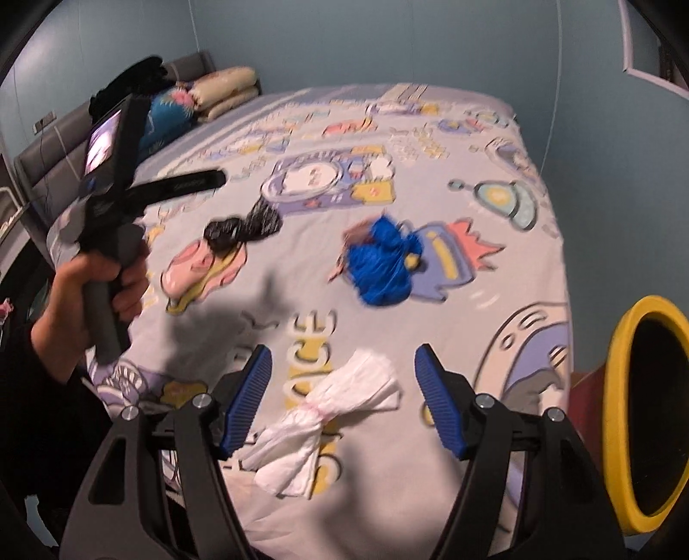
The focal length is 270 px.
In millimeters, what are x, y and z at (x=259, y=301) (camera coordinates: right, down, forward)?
(-99, 25, 296)

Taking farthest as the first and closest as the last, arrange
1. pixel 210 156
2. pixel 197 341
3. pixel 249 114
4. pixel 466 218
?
1. pixel 249 114
2. pixel 210 156
3. pixel 466 218
4. pixel 197 341

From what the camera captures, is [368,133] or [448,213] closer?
[448,213]

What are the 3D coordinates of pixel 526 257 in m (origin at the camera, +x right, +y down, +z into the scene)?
(0.241, -0.030, 0.291)

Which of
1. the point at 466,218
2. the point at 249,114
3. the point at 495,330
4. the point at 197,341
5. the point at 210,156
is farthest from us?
the point at 249,114

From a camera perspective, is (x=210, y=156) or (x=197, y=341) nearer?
(x=197, y=341)

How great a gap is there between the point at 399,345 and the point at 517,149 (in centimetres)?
64.5

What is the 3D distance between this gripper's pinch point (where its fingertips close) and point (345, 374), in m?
0.083

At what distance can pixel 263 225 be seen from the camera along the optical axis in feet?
1.257

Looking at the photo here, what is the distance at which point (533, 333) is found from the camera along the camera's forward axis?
219mm

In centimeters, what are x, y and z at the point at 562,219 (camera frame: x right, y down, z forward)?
(100.0, -27.5, 88.6)

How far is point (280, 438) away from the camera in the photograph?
0.553ft

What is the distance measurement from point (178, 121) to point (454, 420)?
5.620 feet

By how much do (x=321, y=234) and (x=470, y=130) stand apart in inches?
22.38

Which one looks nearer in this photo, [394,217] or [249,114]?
[394,217]

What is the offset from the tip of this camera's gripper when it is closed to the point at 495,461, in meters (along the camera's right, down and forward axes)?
(0.035, 0.006, -0.085)

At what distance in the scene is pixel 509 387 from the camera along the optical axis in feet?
0.622

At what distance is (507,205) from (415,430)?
369 mm

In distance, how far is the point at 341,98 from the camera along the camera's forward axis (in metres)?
1.040

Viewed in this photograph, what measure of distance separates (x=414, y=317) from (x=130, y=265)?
10.74 inches

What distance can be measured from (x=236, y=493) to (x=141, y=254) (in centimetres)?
22.2

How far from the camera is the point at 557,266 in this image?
277 millimetres

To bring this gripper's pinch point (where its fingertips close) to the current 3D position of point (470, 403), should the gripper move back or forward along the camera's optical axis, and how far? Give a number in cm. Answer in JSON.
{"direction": "back", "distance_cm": 6.2}

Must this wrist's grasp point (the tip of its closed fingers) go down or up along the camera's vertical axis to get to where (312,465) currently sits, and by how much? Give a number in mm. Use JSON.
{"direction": "down", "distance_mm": 105}

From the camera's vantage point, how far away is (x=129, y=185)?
0.138m

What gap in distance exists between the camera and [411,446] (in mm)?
176

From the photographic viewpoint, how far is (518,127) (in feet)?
2.362
